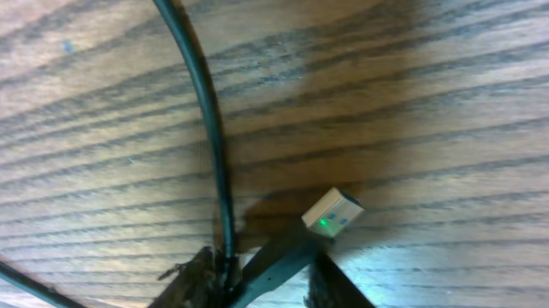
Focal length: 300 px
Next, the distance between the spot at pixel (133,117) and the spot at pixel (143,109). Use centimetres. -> 0.5
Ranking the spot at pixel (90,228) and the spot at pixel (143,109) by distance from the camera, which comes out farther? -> spot at pixel (90,228)
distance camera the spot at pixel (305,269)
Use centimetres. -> 9.9
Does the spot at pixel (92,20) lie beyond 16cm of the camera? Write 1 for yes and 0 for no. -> 0
